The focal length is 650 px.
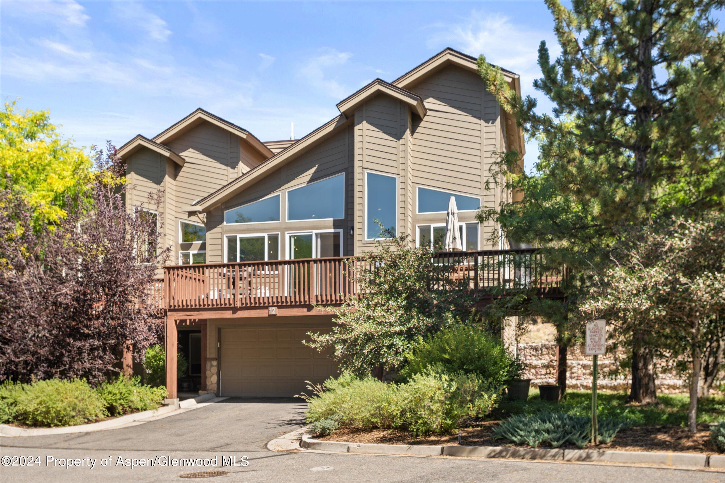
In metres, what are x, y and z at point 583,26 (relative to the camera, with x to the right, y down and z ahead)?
(4.45, -4.33, 13.07)

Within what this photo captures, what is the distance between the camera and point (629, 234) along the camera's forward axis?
34.7 feet

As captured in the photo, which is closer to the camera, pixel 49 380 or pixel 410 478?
pixel 410 478

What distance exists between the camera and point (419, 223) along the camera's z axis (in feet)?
62.5

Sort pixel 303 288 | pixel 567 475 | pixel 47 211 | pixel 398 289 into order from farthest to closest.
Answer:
pixel 47 211 > pixel 303 288 > pixel 398 289 > pixel 567 475

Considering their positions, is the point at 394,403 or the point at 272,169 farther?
the point at 272,169

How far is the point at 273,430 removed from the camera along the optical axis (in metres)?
13.9

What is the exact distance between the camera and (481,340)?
12.3 m

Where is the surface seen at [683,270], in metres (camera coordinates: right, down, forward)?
(4.74, 0.43, 9.59)

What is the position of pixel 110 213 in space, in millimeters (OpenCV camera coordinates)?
(-6541, -721, 16828)

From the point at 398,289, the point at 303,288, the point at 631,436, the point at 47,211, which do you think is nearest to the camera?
the point at 631,436

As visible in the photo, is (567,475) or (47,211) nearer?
(567,475)

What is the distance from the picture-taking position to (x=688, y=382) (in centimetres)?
1323

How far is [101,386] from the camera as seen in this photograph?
1658 centimetres

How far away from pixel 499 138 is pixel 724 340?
32.1 ft

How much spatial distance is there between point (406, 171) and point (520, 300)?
20.4 feet

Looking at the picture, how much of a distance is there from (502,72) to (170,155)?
455 inches

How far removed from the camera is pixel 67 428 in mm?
15094

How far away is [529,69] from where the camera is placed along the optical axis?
15578 mm

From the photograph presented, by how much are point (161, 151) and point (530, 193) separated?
1377cm

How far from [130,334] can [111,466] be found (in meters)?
6.44

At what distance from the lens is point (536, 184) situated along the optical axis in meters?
14.5

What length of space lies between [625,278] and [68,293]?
1297 centimetres
